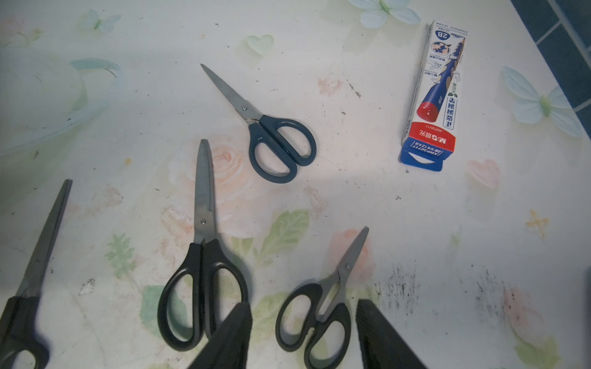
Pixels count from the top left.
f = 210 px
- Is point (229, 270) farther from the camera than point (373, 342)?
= yep
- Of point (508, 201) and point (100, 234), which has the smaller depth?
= point (100, 234)
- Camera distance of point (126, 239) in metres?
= 0.182
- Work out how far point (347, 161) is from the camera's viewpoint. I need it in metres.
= 0.218
